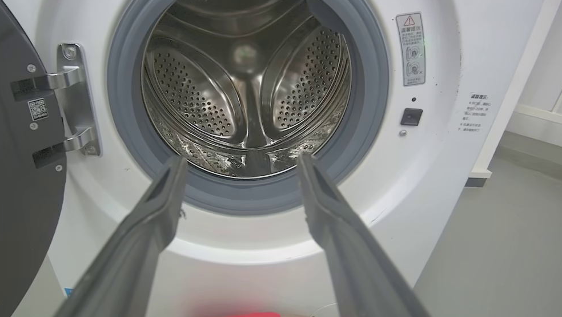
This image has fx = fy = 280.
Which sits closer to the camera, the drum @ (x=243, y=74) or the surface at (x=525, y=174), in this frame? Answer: the drum @ (x=243, y=74)
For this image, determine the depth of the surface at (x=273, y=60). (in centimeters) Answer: about 69.1 cm
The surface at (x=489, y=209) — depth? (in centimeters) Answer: about 106.8 cm
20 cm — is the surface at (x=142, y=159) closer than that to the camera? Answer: nope
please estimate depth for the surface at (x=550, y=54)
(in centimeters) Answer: about 138.9 cm
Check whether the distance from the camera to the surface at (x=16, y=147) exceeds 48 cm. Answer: nope
